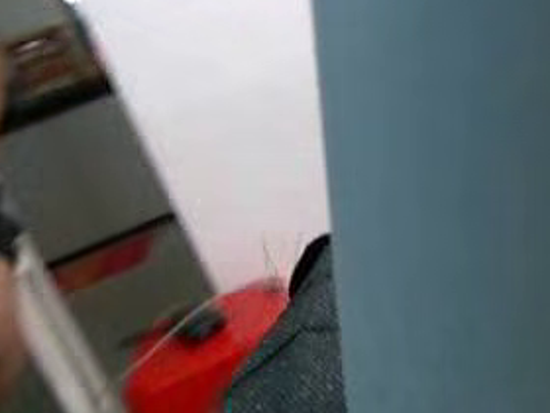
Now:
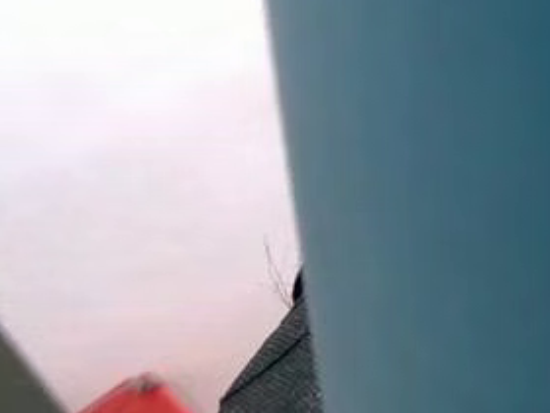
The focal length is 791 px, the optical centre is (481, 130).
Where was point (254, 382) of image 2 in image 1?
on the gripper
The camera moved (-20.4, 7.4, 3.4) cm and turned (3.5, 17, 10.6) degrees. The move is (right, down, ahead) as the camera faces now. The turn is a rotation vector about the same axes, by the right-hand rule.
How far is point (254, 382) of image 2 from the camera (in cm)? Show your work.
Same point in image 1: it moves with the camera, so can't triangulate
Depth by eye ≈ 7.5 cm
